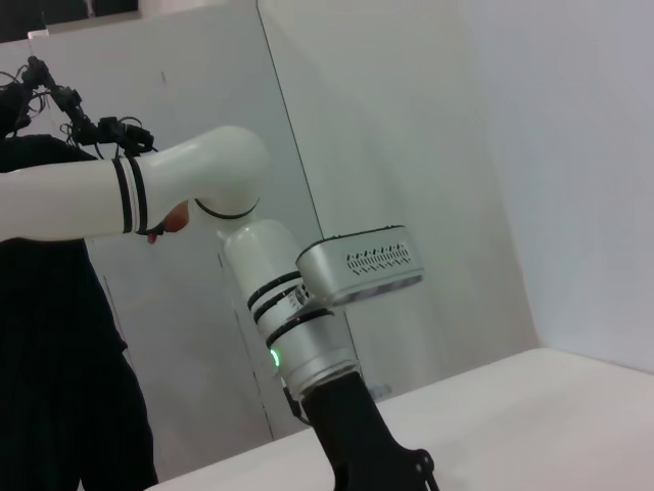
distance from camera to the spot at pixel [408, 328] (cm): 175
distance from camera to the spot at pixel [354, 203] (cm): 185
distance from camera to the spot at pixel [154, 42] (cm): 195
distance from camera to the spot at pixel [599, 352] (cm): 79
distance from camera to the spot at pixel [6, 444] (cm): 115
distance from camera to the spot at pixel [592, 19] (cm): 66
